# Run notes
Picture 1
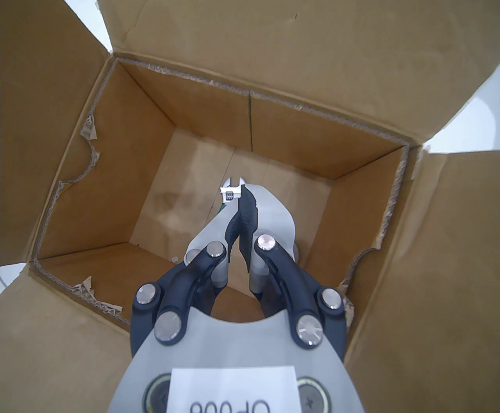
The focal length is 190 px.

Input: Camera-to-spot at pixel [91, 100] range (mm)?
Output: 182
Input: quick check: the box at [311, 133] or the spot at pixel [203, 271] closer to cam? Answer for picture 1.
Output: spot at pixel [203, 271]
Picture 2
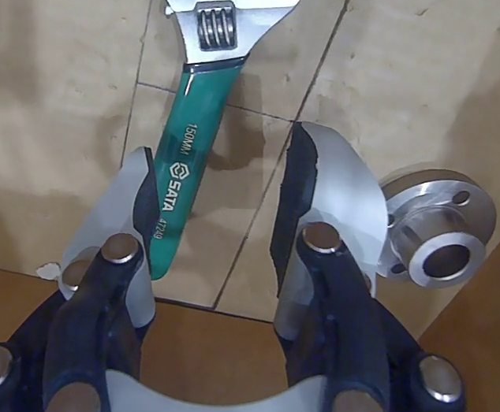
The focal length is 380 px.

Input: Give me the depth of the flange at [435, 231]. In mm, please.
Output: 148
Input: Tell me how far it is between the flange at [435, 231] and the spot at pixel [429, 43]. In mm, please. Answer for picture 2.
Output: 69
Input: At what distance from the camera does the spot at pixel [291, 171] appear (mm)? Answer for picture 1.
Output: 307
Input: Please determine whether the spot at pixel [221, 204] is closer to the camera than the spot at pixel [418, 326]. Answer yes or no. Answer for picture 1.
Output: no
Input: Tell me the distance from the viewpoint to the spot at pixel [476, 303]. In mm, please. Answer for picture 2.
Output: 187
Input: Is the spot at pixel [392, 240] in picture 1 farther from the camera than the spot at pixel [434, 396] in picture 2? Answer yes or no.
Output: yes
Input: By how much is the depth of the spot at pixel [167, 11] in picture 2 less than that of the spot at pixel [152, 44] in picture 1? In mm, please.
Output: 33
